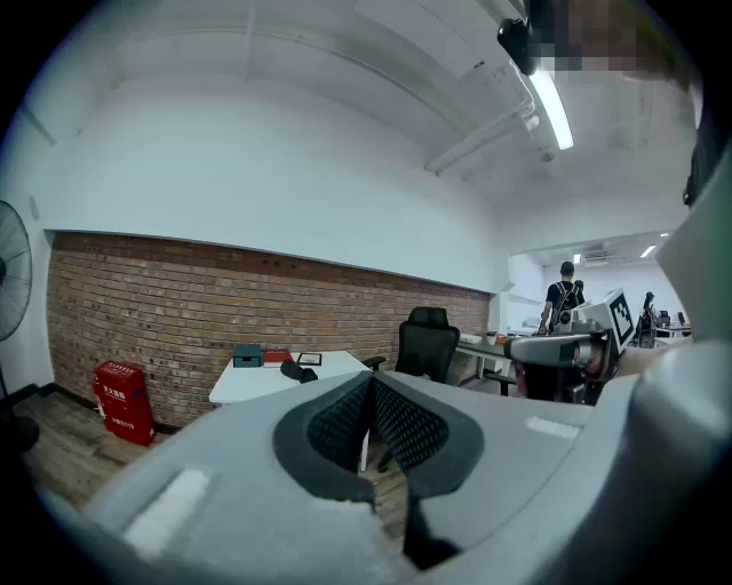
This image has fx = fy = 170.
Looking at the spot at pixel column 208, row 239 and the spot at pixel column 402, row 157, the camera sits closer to the spot at pixel column 208, row 239.
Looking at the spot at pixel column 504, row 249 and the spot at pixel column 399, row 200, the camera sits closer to the spot at pixel column 399, row 200.
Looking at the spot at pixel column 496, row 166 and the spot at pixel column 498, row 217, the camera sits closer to the spot at pixel column 496, row 166.
